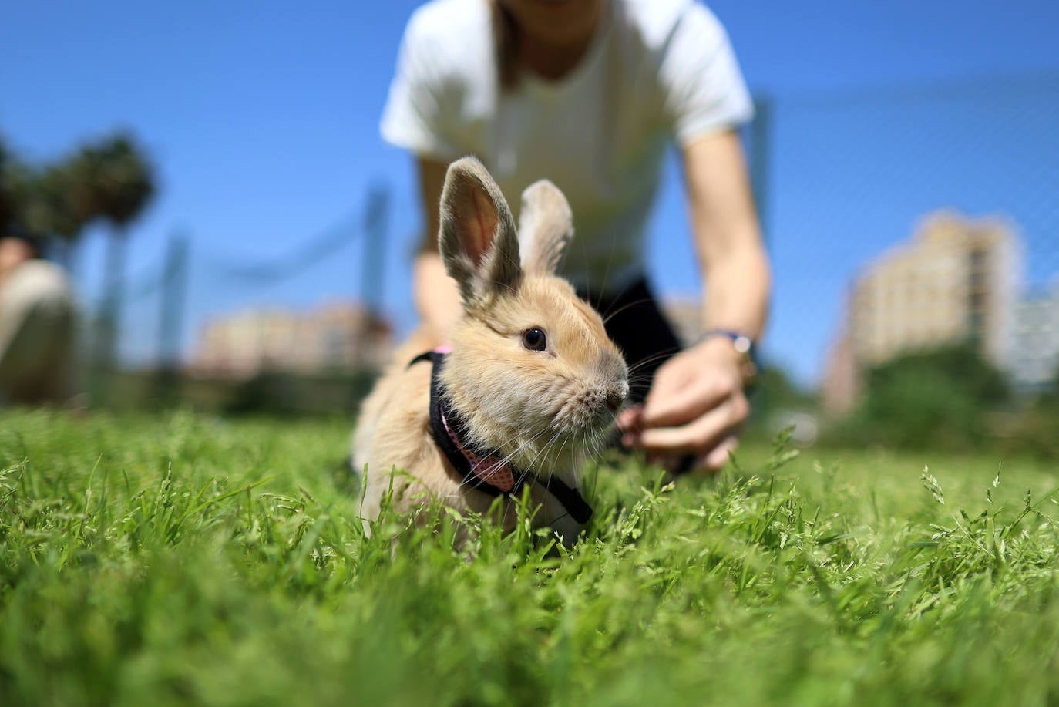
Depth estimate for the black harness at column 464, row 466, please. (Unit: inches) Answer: 16.1 in
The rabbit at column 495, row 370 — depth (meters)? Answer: 0.413 m
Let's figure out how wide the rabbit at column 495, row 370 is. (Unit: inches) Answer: 4.7 in
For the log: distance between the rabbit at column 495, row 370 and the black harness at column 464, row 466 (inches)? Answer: 2.0 in
